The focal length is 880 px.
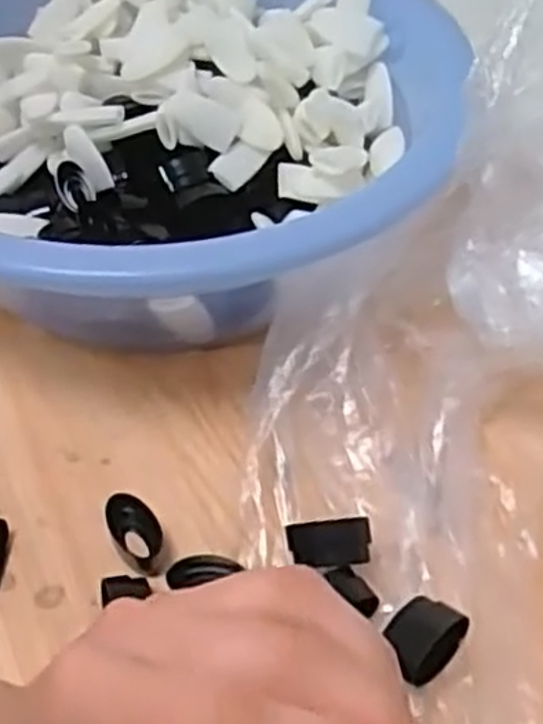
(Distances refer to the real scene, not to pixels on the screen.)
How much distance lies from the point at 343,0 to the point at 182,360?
0.250m

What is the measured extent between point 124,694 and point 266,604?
0.131 ft

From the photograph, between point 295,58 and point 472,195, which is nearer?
point 472,195

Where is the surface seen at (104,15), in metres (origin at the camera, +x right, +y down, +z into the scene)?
(-0.110, -0.229, 0.553)

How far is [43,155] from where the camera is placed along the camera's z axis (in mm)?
528

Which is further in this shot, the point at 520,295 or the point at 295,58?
the point at 295,58

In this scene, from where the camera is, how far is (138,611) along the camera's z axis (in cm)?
22.9

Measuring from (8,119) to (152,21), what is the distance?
0.112 metres

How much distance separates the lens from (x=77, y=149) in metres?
0.503

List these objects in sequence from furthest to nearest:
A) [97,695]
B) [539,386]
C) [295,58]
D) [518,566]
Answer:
1. [295,58]
2. [539,386]
3. [518,566]
4. [97,695]

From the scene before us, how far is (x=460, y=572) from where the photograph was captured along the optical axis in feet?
1.216

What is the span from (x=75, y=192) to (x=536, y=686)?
0.342 meters

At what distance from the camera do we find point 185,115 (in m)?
0.511

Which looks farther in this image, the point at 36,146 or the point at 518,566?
the point at 36,146

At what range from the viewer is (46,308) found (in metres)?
0.423

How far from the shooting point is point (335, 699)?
0.683 feet

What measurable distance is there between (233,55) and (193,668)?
1.345 ft

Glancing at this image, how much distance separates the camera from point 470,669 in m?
0.348

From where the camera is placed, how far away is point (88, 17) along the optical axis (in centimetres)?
55.4

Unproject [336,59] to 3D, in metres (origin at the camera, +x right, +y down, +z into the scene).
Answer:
(0.041, -0.184, 0.526)

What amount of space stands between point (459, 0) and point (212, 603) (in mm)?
475

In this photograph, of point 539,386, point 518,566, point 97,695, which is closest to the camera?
point 97,695

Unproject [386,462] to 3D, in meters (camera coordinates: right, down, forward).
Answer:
(0.050, 0.043, 0.415)
